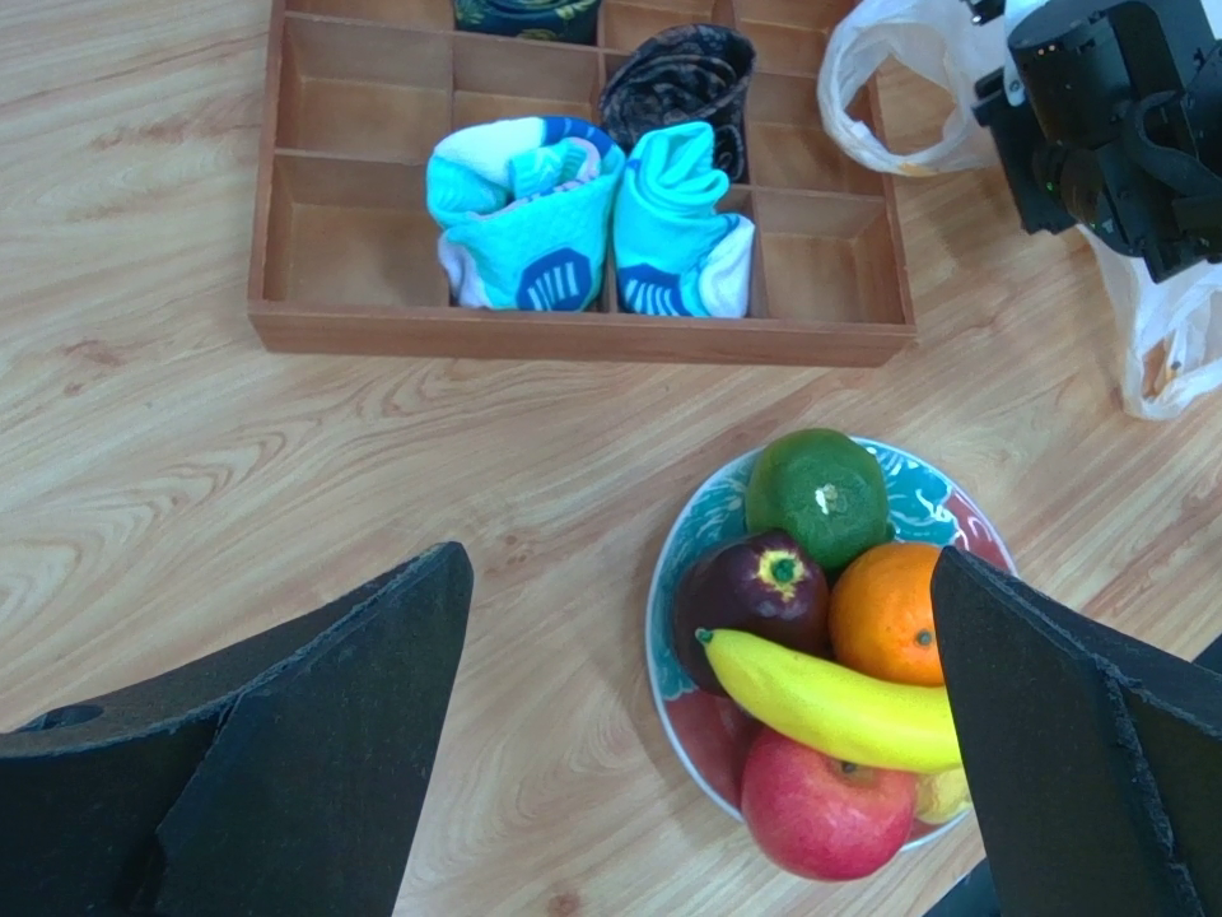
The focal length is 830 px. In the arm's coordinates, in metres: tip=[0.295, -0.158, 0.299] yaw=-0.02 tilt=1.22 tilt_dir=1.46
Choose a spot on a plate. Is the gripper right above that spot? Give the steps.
Plate: at (926, 508)
Where the gripper would land: (571, 686)
Offset right in the image ≈ 0.193 m
Offset up in the image ≈ 0.101 m
Image right, in the arm's axes = (cos(yaw), sin(yaw)) = (cos(-0.02), sin(-0.02)) = (1.000, -0.020)
Image up, in the arm's axes = (-sin(yaw), cos(yaw)) = (0.020, 1.000)
Move = offset right × image right + offset up × image up = 0.193 × (1.000, -0.020) + 0.101 × (0.020, 1.000) = (0.195, 0.097) m
Target = tip + move = (0.295, -0.158) + (0.195, 0.097) = (0.490, -0.061) m
Length of the move = √(0.195² + 0.097²) = 0.218 m
Lined up (within 0.02 m)? 0.218 ≥ 0.02, so no
